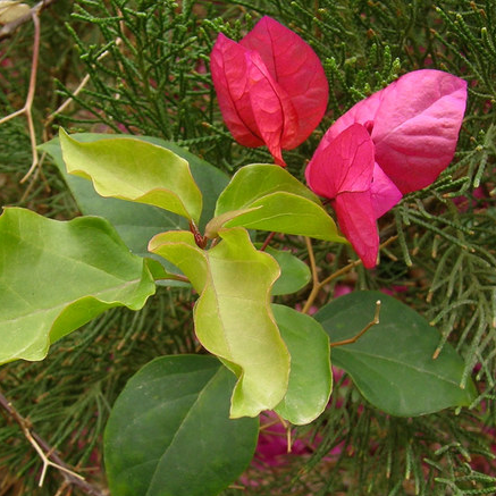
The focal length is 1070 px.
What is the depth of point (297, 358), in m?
0.338
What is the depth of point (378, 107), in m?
0.325
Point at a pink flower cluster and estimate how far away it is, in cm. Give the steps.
Position in the image: (354, 142)
Edge pixels: (211, 60), (438, 174)
Span in pixels = √((438 - 211)² + (174 - 60)²) = 254 px
Physical span ≈ 7.6 cm
Distance = focal length × physical span / span in pixels = 1070 × 7.6 / 254 = 32.0 cm
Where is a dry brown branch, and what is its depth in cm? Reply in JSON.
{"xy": [50, 451], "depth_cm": 45.9}
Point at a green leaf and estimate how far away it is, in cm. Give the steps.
Position in the image: (235, 312)
Edge pixels: (190, 233), (271, 408)
Span in pixels = √((271 - 190)² + (408 - 233)²) = 193 px
Physical span ≈ 5.4 cm
Distance = focal length × physical span / span in pixels = 1070 × 5.4 / 193 = 29.9 cm
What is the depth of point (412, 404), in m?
0.377
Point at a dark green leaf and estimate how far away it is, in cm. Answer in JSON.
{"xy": [174, 442], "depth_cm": 35.9}
